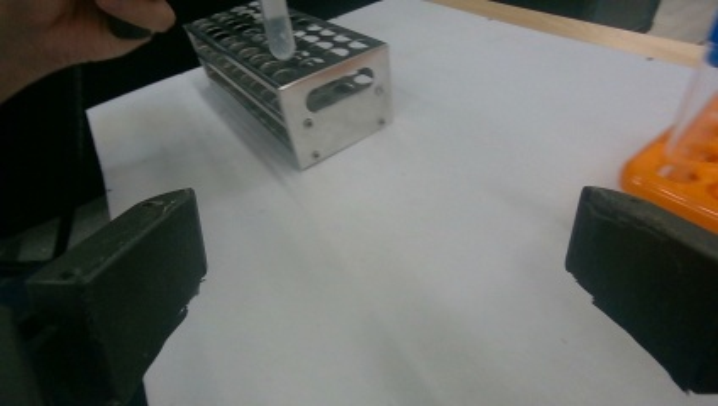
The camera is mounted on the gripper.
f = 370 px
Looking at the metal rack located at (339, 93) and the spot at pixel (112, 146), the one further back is the spot at pixel (112, 146).
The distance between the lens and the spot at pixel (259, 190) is 30 cm.
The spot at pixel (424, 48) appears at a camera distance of 45 cm.
